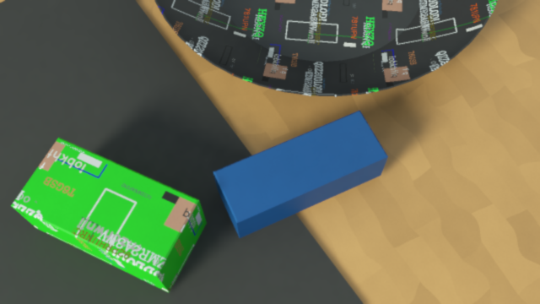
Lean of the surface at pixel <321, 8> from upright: 90 degrees
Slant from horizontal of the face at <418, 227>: 0 degrees
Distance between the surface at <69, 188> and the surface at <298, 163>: 0.114 m
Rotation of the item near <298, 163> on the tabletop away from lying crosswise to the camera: 25 degrees
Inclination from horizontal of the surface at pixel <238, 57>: 34 degrees
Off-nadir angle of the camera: 26 degrees
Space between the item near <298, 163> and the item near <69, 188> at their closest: 0.013 m
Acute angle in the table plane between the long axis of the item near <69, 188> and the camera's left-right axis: 25 degrees
